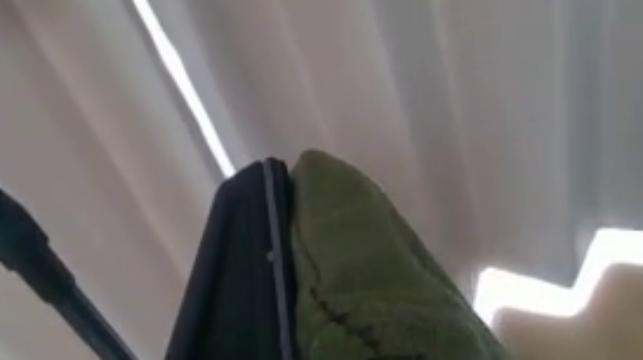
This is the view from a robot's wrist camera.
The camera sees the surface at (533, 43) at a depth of 82.5 centimeters.
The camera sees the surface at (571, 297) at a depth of 115.8 centimeters.
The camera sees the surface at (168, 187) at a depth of 84.8 centimeters.
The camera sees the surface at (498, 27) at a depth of 80.7 centimeters.
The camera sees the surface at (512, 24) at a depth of 80.6 centimeters.
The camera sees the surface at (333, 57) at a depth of 78.2 centimeters.
